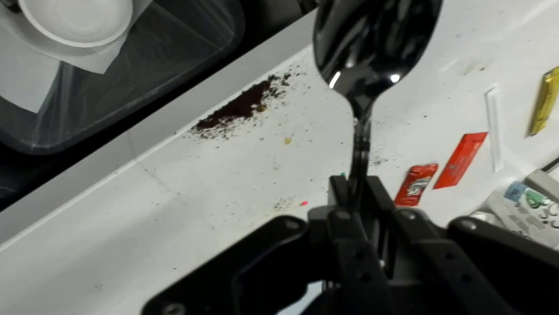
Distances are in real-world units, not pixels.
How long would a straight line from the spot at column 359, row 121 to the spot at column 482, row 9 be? About 237 mm
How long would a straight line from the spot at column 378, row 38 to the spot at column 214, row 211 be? About 222 mm
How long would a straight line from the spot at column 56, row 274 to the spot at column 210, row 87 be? About 187 mm
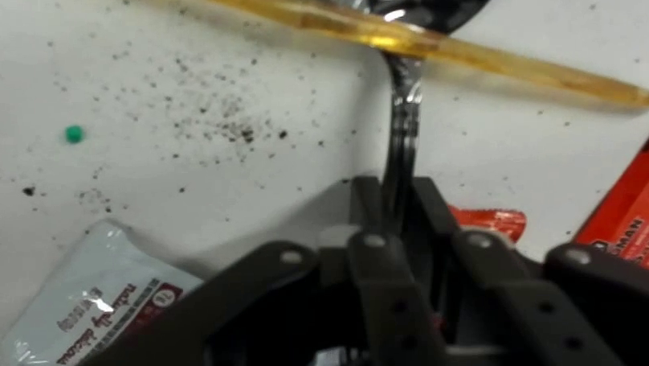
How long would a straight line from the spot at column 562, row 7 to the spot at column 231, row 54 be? About 84 mm
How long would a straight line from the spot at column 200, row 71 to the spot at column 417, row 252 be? About 72 mm
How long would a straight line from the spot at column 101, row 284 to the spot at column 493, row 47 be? About 132 mm
